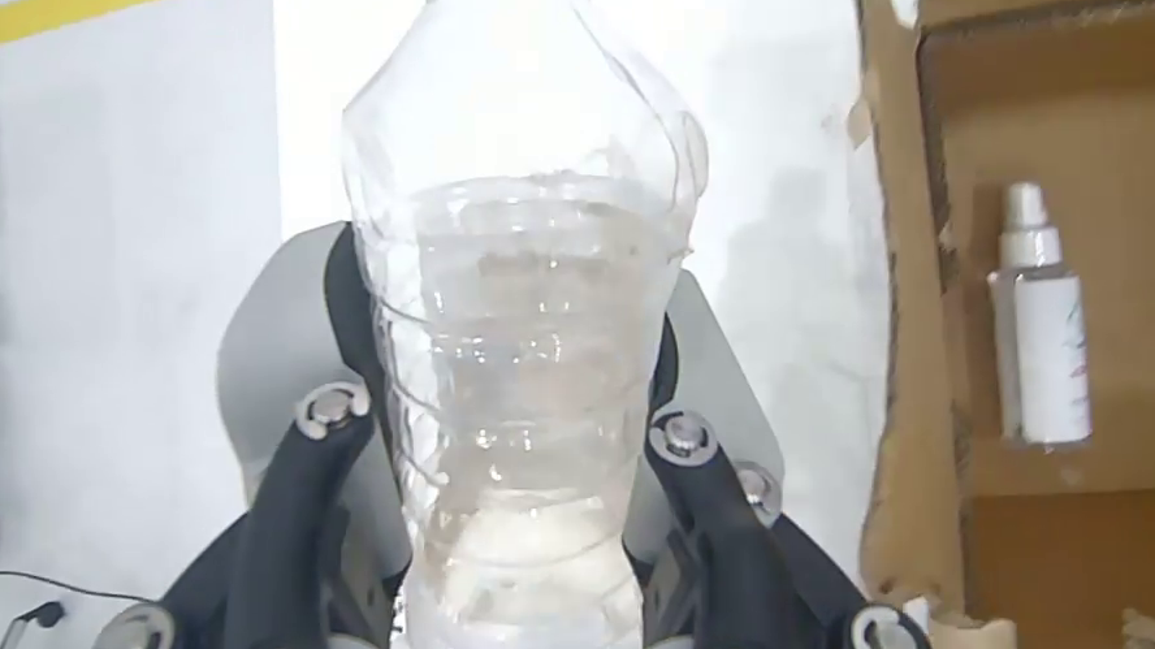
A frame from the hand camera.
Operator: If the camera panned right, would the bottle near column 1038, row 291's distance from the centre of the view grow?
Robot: no
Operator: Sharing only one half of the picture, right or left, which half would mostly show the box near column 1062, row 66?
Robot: right
